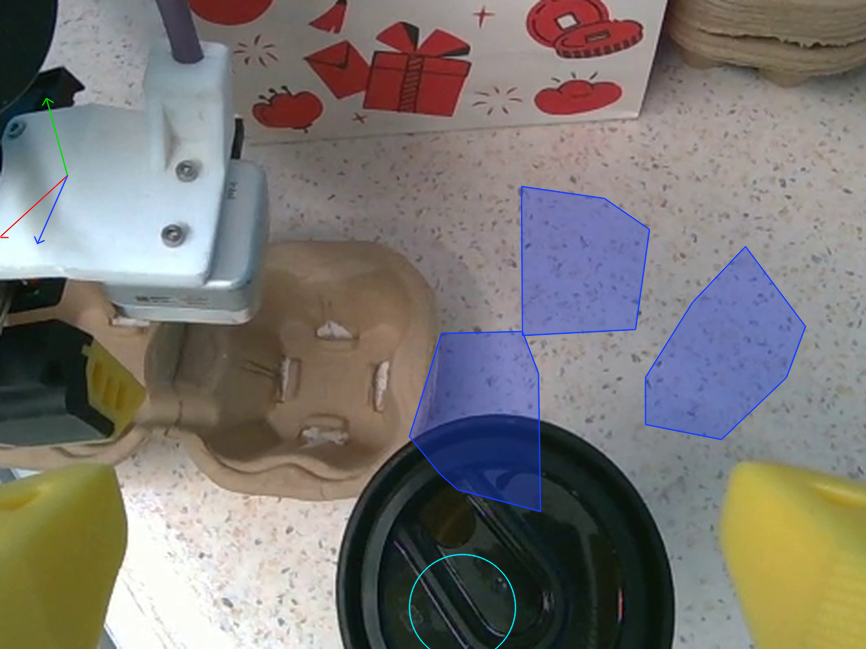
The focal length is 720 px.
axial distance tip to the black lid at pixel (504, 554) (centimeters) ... 6.0
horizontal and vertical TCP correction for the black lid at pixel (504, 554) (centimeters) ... right: 2.2 / down: 8.4
